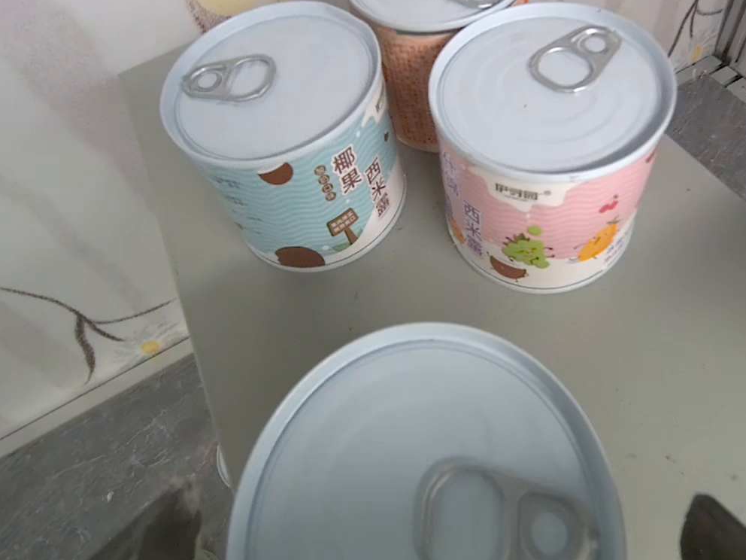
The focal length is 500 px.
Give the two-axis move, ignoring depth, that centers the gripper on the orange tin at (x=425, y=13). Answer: left: 0.2 centimeters, then up: 7.0 centimeters
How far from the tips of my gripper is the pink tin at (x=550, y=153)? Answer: approximately 9.1 centimeters
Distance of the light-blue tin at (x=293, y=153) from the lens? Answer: approximately 15.2 centimeters
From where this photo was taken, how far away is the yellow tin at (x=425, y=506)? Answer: approximately 10.0 centimeters
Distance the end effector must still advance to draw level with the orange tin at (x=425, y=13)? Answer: approximately 13.5 centimeters
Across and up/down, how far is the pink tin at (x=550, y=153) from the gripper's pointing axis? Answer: right: 3.4 centimeters, then up: 4.0 centimeters
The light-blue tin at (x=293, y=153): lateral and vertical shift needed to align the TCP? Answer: left: 4.1 centimeters, then up: 3.7 centimeters
